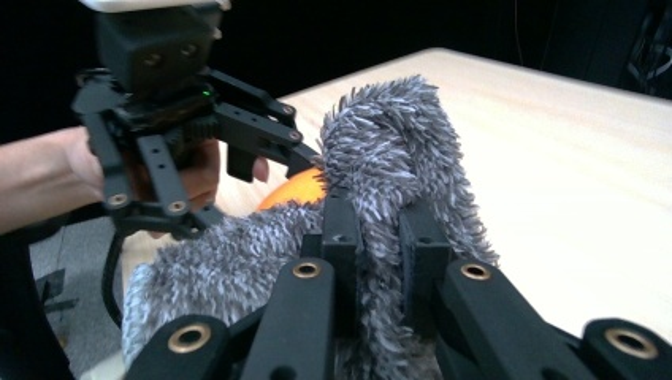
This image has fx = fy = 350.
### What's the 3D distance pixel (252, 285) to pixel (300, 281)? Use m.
0.025 m

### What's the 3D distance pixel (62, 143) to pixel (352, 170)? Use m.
0.256 m

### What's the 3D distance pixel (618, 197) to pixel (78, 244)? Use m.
1.782 m

